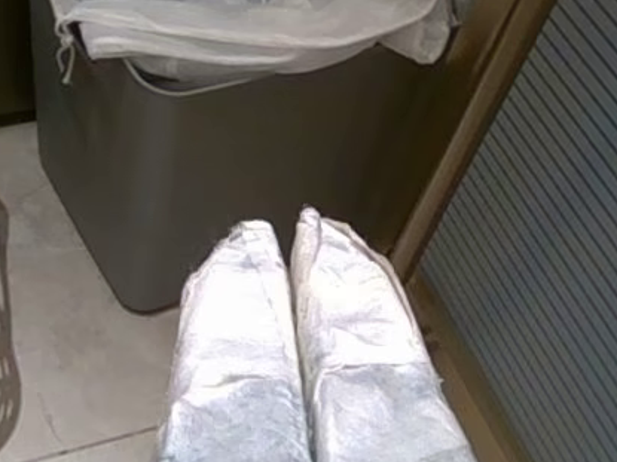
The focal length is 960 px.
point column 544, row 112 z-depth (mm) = 668
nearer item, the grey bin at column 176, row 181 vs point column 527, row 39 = point column 527, row 39
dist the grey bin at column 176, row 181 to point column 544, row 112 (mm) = 275
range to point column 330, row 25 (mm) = 664
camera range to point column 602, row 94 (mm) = 617
